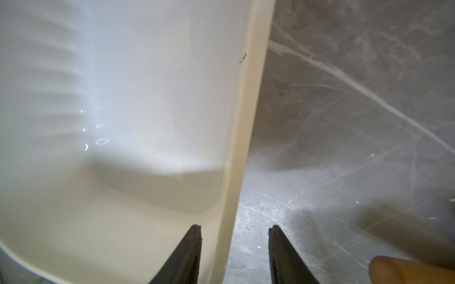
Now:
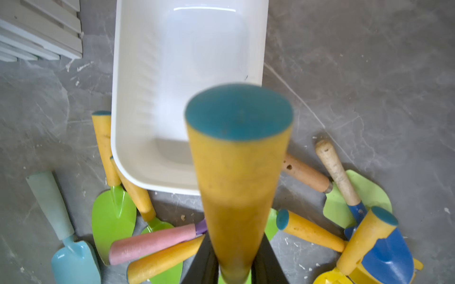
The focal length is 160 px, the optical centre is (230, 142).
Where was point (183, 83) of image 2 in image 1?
[171, 142]
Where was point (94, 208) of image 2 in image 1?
out of view
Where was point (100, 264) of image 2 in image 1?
out of view
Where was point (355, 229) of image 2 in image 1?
out of view
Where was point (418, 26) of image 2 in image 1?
out of view
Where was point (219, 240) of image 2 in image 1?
moved
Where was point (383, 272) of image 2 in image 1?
out of view
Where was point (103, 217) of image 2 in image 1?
out of view
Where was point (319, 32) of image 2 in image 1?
out of view
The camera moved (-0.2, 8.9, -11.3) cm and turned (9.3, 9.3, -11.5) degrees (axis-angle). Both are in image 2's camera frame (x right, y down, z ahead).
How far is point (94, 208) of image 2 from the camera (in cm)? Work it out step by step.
Match in image 1: out of view, so can't triangulate
Estimated depth: about 25.5 cm
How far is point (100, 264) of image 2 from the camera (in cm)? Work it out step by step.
Match in image 1: out of view, so can't triangulate
Estimated depth: about 26.3 cm
